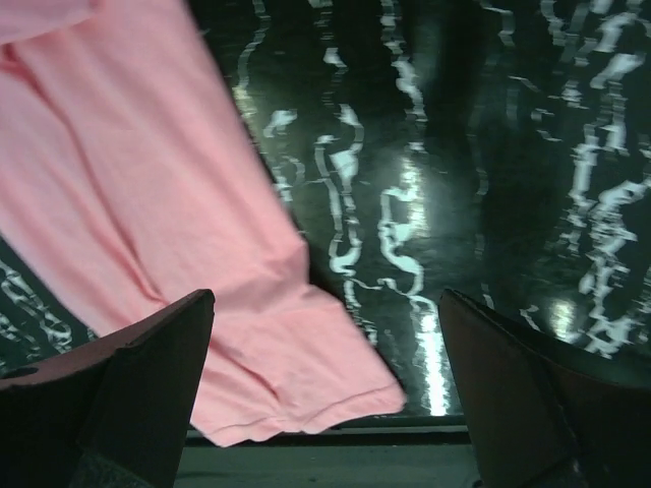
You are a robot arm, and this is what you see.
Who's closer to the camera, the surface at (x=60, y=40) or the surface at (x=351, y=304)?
surface at (x=60, y=40)
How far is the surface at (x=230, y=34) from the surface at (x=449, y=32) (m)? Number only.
0.121
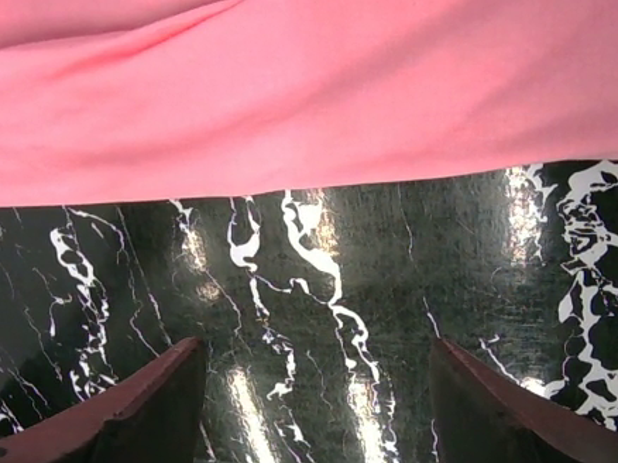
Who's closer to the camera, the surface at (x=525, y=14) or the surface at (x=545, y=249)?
surface at (x=525, y=14)
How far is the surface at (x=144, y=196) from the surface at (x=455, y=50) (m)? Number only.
0.183
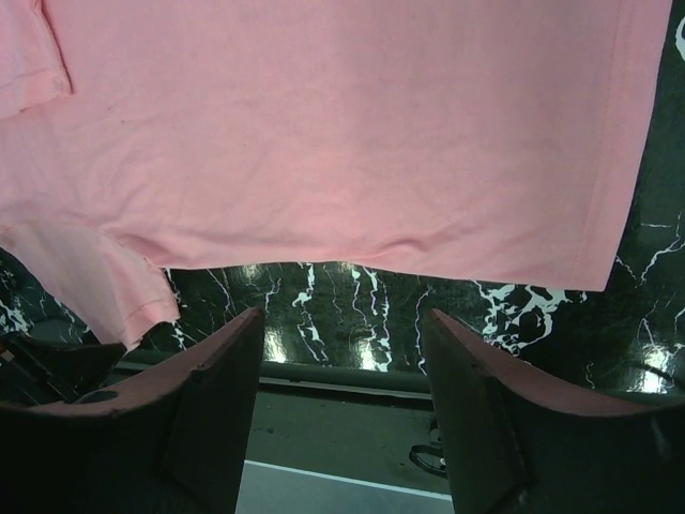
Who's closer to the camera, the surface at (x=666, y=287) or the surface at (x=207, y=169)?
surface at (x=666, y=287)
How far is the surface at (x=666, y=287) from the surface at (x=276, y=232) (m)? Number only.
0.278
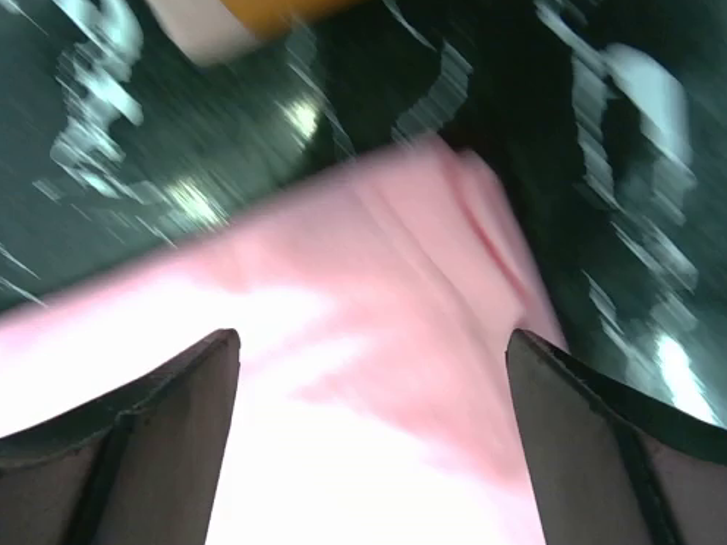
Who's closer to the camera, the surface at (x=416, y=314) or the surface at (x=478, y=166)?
surface at (x=478, y=166)
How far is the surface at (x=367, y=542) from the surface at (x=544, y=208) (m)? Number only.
0.181
